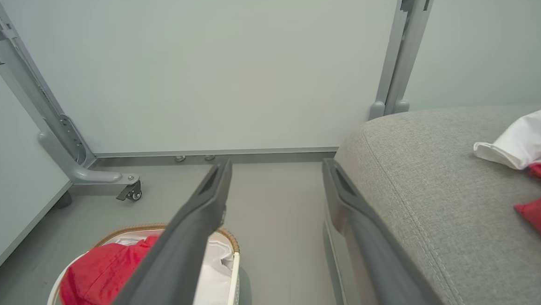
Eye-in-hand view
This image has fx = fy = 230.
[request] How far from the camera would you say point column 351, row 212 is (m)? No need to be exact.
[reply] Depth: 0.08 meters.
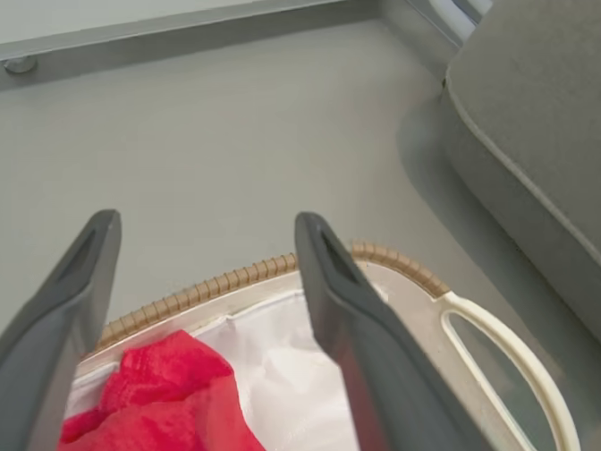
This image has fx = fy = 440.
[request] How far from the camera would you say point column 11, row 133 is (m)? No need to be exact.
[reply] Depth: 0.41 meters.
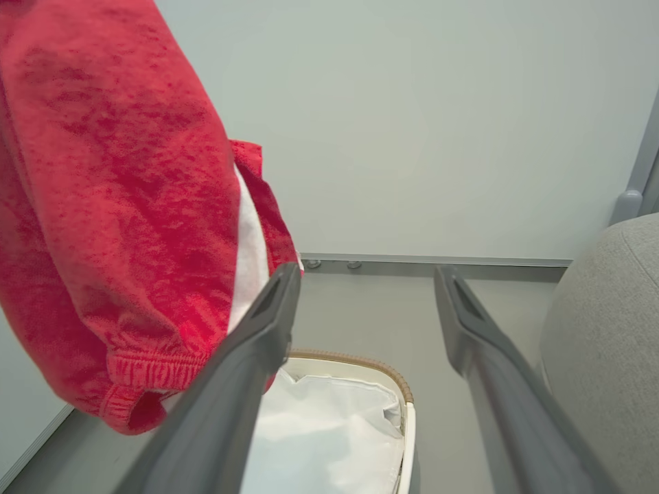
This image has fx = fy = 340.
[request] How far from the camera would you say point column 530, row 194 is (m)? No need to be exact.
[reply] Depth: 0.59 meters.
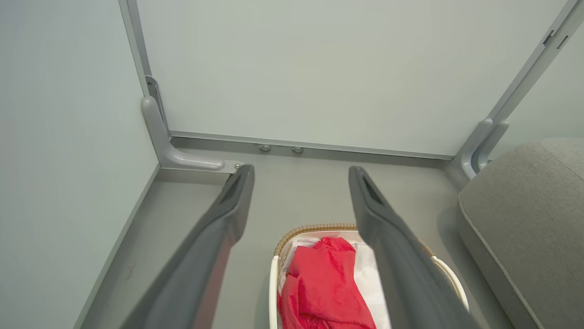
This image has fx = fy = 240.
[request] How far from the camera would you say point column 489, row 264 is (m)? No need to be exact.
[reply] Depth: 0.49 meters.
